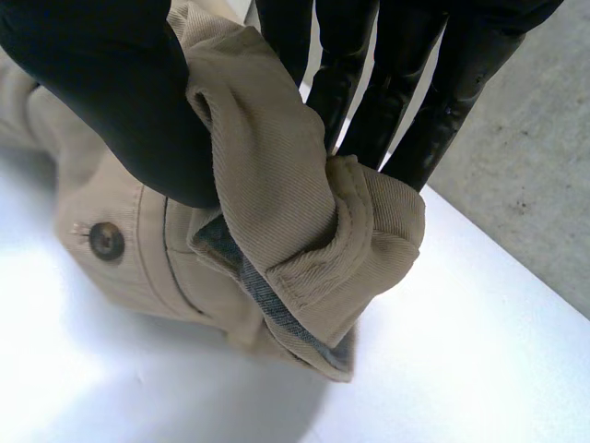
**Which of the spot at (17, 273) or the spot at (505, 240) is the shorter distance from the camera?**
the spot at (17, 273)

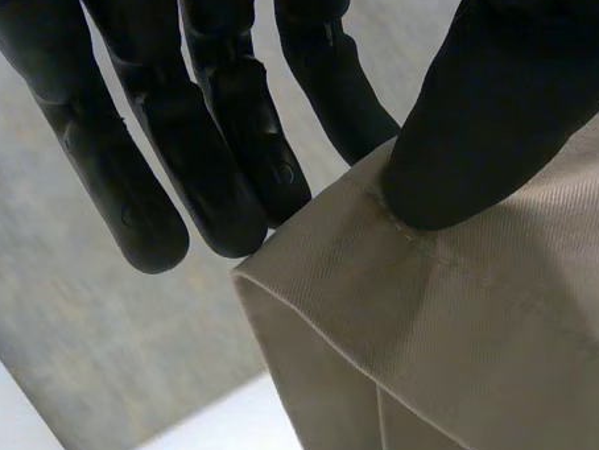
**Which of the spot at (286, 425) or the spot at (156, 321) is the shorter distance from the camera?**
the spot at (286, 425)

